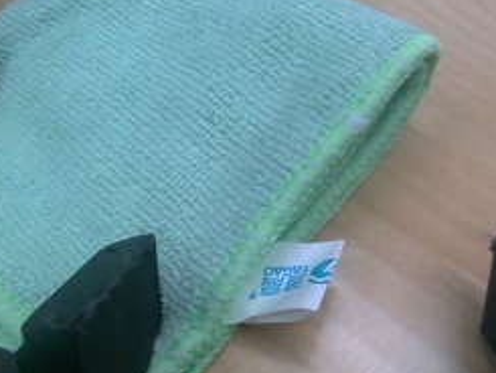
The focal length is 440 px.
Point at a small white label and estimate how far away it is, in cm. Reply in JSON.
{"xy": [288, 278], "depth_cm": 9.0}
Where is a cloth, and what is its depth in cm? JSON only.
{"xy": [140, 126], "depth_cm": 10.7}
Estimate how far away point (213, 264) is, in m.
0.091
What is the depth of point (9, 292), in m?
0.096
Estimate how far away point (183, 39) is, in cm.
11.3
